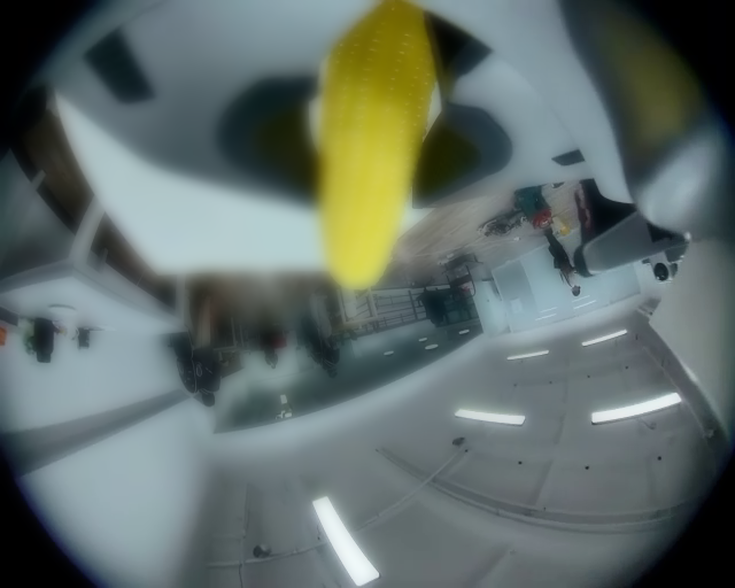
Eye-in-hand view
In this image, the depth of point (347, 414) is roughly 2.90 m.
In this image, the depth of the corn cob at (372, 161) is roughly 0.08 m.
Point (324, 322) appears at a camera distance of 3.29 m.
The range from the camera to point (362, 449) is 2.72 m.
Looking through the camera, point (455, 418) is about 3.41 m away.
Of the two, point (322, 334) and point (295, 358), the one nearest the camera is point (322, 334).
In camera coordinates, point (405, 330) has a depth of 6.13 m.
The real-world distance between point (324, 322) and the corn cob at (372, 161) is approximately 3.37 m.
